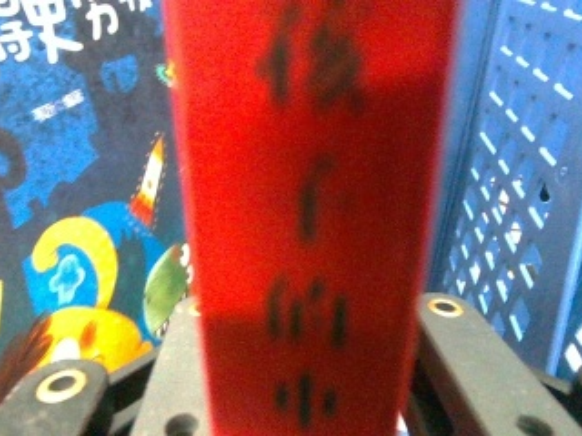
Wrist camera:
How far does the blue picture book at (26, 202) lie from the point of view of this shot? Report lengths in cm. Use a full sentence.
Relative to the camera, the blue picture book at (26, 202) sits at a depth of 11.1 centimeters.
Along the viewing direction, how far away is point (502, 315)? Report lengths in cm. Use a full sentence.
From the lens, point (502, 315) is about 14.8 centimeters away.
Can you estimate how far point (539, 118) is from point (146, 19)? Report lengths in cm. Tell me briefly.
Straight-line distance, point (146, 19) to point (539, 118): 15.4 centimeters.
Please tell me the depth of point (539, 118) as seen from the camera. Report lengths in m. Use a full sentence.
The estimated depth of point (539, 118) from the camera is 0.130 meters.
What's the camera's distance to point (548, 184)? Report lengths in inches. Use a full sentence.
Looking through the camera, point (548, 184) is about 4.7 inches away.
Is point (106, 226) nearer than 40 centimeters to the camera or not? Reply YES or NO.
YES
